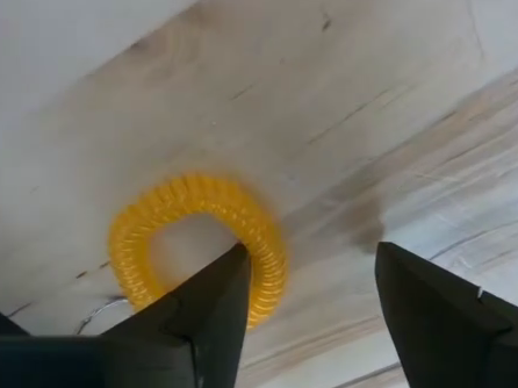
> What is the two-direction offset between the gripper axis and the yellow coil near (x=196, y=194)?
3.1 cm left, 2.4 cm up
